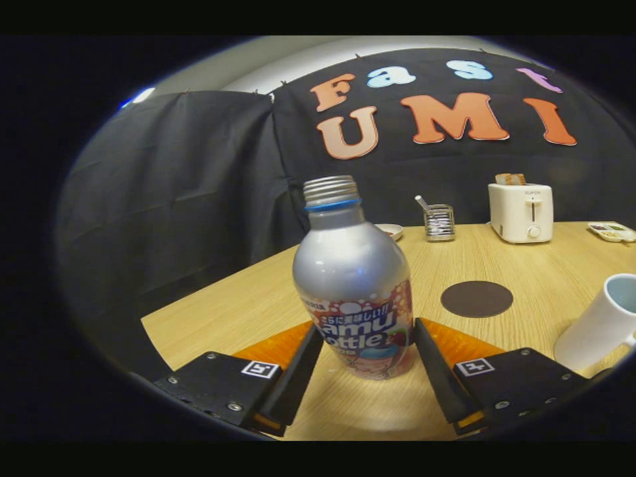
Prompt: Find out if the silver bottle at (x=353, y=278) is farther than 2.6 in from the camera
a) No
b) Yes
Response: b

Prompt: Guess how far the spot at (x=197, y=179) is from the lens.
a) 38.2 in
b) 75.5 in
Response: a

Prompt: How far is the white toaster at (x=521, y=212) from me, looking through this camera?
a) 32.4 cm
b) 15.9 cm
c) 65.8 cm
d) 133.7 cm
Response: a

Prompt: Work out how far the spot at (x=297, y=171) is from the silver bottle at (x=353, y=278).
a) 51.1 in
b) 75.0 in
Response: a

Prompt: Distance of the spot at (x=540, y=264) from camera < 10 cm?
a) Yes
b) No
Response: b

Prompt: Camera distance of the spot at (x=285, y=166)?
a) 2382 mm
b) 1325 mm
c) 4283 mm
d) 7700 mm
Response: b

